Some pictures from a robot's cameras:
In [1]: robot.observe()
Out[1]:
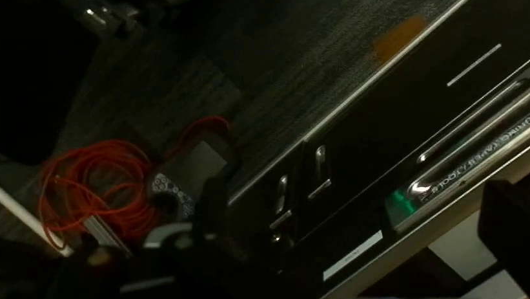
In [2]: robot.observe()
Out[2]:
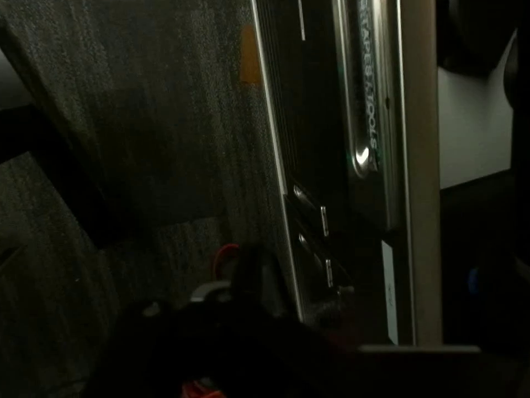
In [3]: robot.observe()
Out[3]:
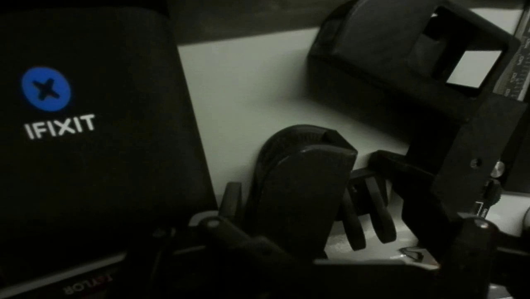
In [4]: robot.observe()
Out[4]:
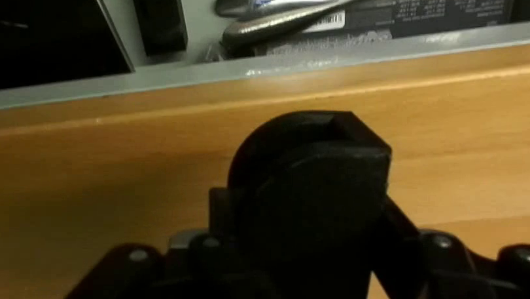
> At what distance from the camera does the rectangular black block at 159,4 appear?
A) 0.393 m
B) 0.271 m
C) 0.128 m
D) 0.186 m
A)
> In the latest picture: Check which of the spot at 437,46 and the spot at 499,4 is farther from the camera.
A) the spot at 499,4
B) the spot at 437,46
A)
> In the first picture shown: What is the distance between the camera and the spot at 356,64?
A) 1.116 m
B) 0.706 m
A)
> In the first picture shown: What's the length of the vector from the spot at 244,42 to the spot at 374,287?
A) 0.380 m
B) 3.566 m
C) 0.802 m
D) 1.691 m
C)
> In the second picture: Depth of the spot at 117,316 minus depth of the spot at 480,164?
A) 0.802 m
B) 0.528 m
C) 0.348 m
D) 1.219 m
A)
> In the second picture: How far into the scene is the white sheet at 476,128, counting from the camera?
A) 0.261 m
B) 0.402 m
A)
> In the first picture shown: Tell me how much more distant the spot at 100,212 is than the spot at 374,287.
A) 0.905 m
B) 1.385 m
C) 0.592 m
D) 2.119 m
A)
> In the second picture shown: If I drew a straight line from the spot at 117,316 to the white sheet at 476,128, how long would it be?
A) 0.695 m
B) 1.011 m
B)
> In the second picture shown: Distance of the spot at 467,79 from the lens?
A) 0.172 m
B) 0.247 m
B)
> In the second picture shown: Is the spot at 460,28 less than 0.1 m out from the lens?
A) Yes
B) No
B)
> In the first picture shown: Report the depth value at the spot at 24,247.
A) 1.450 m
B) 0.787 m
A)
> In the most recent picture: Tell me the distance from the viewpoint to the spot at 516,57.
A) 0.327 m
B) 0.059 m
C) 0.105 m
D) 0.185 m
A)
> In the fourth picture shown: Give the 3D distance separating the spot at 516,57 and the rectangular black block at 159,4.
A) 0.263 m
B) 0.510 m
A)
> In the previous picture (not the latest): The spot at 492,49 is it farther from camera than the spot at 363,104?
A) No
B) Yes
A)
